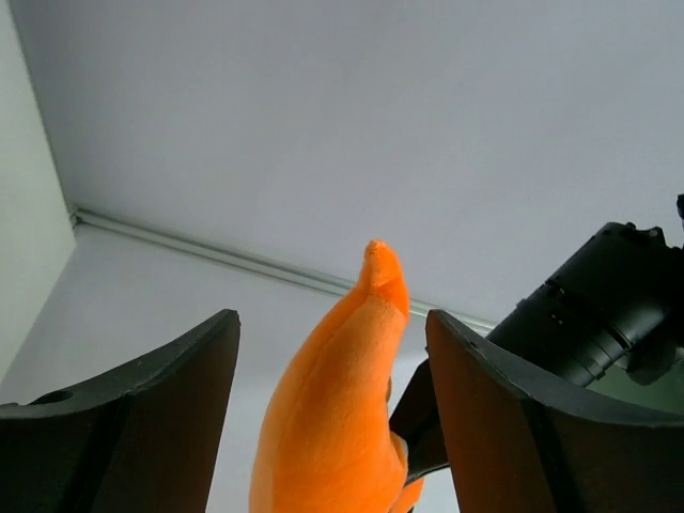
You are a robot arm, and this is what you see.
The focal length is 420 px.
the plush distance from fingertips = 6 cm.
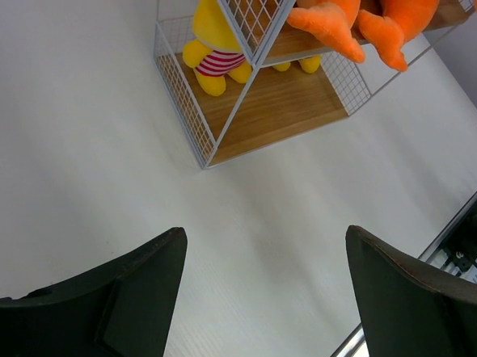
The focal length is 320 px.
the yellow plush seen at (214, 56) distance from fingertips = 36 cm.
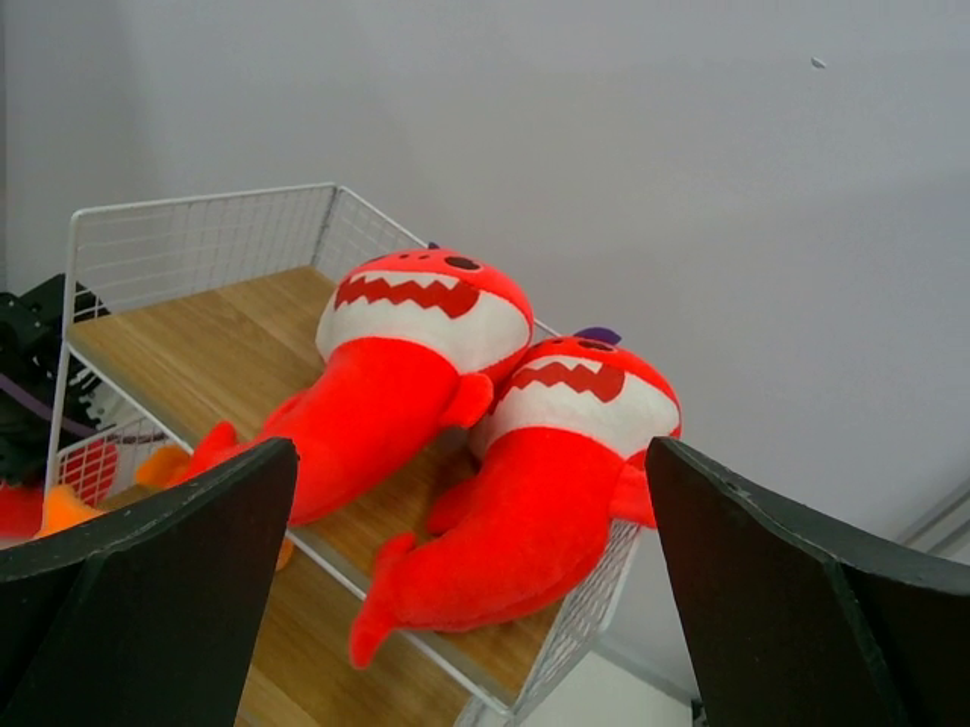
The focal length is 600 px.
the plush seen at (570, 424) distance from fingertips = 14 cm.
